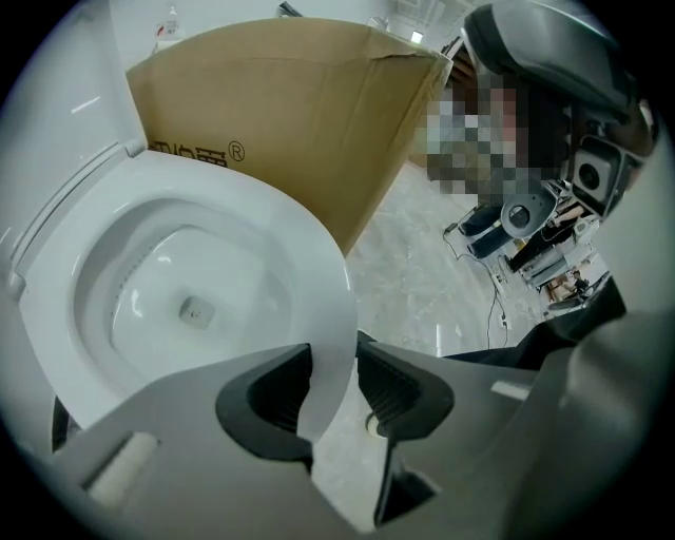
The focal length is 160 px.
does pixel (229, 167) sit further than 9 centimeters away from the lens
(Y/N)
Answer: Y
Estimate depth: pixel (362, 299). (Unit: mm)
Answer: Around 673 millimeters
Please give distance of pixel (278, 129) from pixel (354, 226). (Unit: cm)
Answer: Around 18.4 centimeters
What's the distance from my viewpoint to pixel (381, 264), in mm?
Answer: Around 803 millimeters
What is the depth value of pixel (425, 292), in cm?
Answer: Around 79.7 centimeters
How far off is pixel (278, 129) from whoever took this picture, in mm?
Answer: Around 159 millimeters
